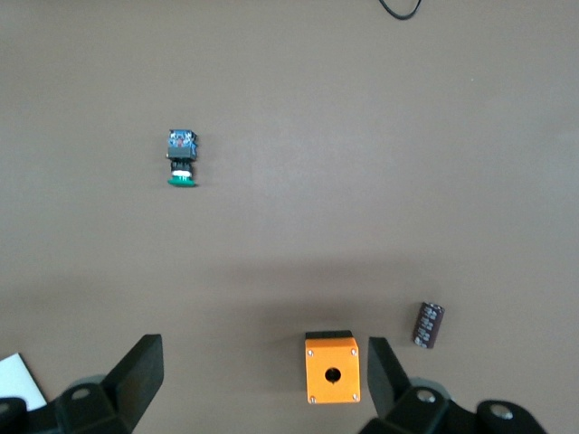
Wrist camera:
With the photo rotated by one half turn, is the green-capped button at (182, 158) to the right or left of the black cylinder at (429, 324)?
right
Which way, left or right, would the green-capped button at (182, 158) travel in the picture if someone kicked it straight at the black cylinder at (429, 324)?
right
